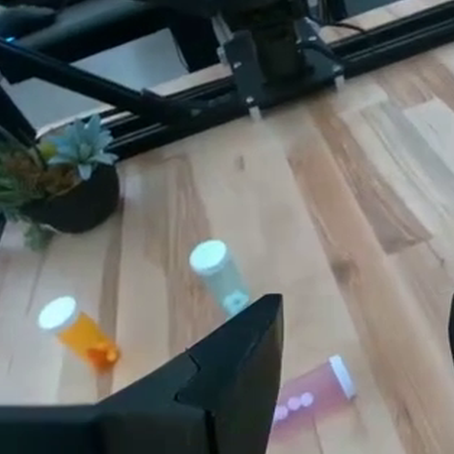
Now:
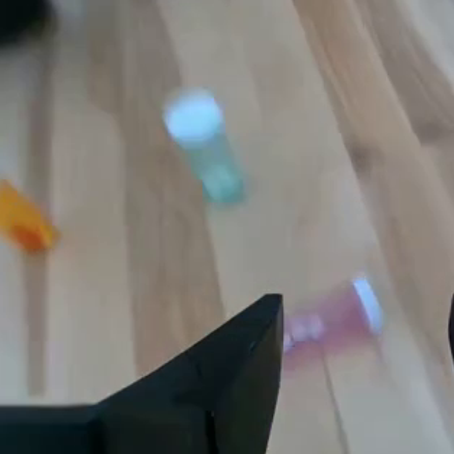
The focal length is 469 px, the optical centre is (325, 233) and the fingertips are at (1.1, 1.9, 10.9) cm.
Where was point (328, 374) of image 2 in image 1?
[318, 436]
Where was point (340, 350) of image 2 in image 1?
[326, 417]
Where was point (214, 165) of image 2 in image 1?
[226, 288]
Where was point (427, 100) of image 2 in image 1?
[391, 221]
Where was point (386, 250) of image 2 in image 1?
[360, 336]
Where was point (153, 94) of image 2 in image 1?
[189, 247]
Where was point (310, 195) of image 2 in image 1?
[302, 303]
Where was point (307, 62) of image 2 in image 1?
[300, 208]
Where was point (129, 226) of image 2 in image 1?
[170, 342]
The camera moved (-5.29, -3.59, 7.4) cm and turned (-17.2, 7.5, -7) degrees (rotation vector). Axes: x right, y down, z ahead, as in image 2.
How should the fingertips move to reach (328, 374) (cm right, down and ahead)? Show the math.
Same point in image 1: (318, 436)
Lens distortion: small
Corrected for the turn = (318, 436) rotated by (17.2, -7.5, 7) degrees = (244, 280)
Parallax in y = 280 - 374 = -94 px
Pixels from centre = 280 - 233 = 47 px
Depth = (focal length * move down - pixels from centre * move ahead) / parallax = (469 * (-3.59) - 47 * 7.4) / (-94) = (-1683.71 - 347.8) / (-94) = -2031.51 / (-94) = 21.6 cm
Right of the camera = (x - centre x) * depth / focal length = (328 - 325) * 21.6 / 469 = 0.1 cm
Down from the camera = (y - centre y) * depth / focal length = (374 - 233) * 21.6 / 469 = 6.5 cm
Offset = (right, down, depth) - fingertips = (0.1, 6.5, 21.6) - (1.1, 1.9, 10.9) = (-1.0, 4.6, 10.7) cm
Between the fingers? no
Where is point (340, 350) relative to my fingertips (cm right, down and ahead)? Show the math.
Same point in image 1: (326, 417)
Lens distortion: small
Corrected for the turn = (326, 417) rotated by (17.2, -7.5, 7) degrees = (253, 264)
Parallax in x = 253 - 340 = -87 px
Pixels from centre = 253 - 325 = -72 px
Depth = (focal length * move right - pixels from centre * move ahead) / parallax = (469 * (-5.29) - (-72) * 7.4) / (-87) = (-2481.01 - (-532.8)) / (-87) = -1948.21 / (-87) = 22.4 cm
Right of the camera = (x - centre x) * depth / focal length = (340 - 325) * 22.4 / 469 = 0.7 cm
Down from the camera = (y - centre y) * depth / focal length = (350 - 233) * 22.4 / 469 = 5.6 cm
Offset = (right, down, depth) - fingertips = (0.7, 5.6, 22.4) - (1.1, 1.9, 10.9) = (-0.4, 3.7, 11.5) cm
Between the fingers? no
